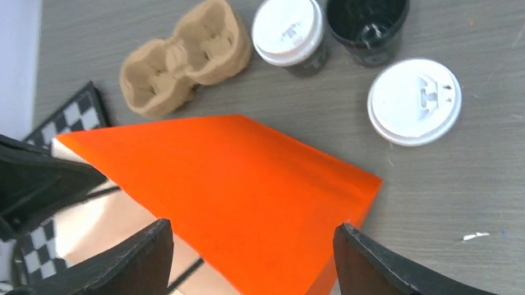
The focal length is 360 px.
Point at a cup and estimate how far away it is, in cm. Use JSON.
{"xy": [366, 7], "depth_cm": 43.4}
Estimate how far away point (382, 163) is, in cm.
46.1
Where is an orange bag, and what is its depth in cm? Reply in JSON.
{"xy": [255, 195], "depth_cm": 29.7}
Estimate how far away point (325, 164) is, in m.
0.428
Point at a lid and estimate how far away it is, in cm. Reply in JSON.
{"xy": [415, 96], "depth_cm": 35.6}
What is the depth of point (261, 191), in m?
0.306
